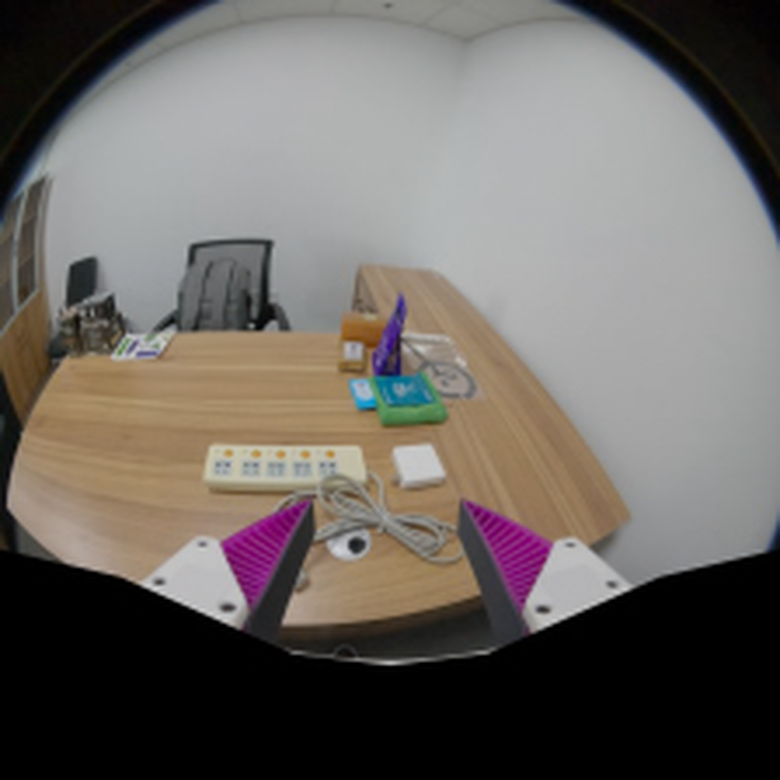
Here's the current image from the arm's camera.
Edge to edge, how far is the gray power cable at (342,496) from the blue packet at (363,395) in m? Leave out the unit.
0.197
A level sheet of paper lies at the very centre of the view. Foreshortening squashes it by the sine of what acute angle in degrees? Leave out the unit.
38
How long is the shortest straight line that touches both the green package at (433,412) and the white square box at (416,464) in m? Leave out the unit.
0.079
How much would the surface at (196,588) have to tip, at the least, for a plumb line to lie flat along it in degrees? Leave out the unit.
53
